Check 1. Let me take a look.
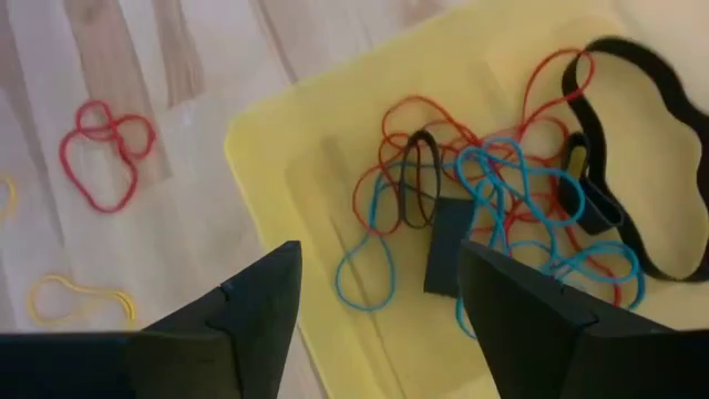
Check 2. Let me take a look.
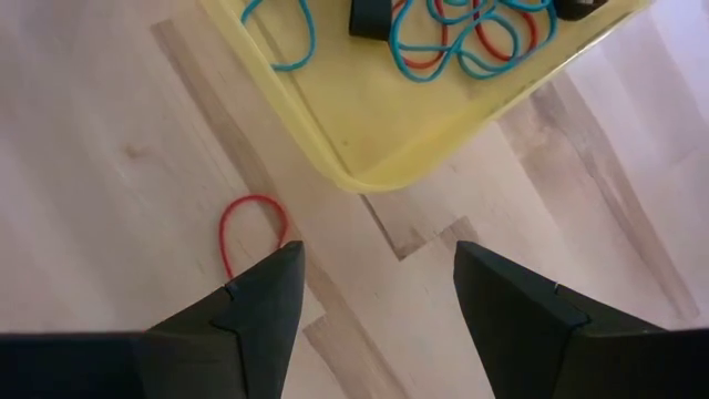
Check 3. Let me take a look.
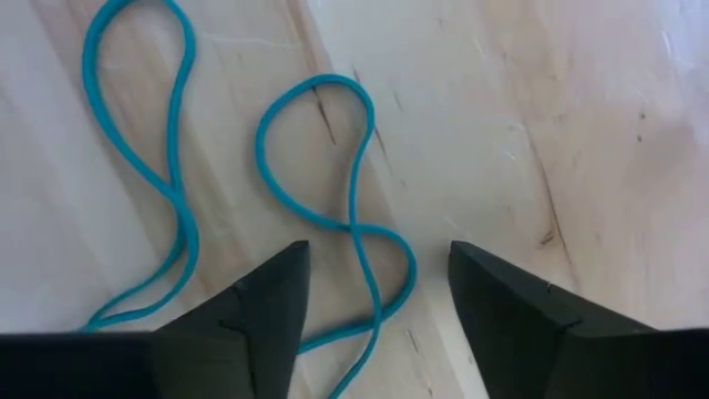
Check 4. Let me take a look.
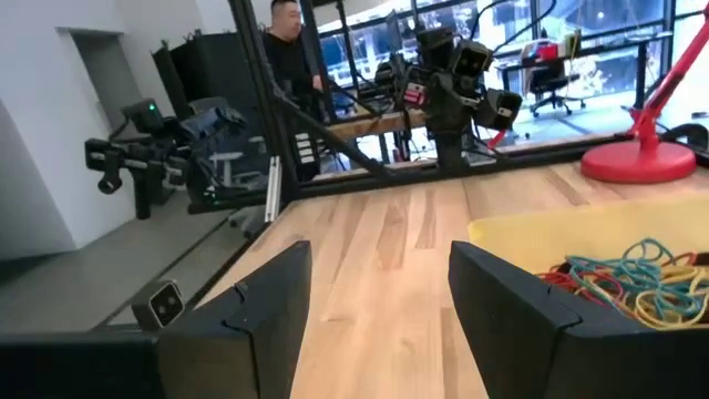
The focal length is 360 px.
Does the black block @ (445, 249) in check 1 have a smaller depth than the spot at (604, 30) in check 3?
No.
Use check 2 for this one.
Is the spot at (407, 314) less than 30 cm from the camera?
Yes.
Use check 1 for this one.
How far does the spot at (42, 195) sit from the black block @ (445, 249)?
27.7 cm.
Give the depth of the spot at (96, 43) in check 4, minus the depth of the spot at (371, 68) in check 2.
360.3 cm.
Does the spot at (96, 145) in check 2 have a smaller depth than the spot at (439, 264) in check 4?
Yes.
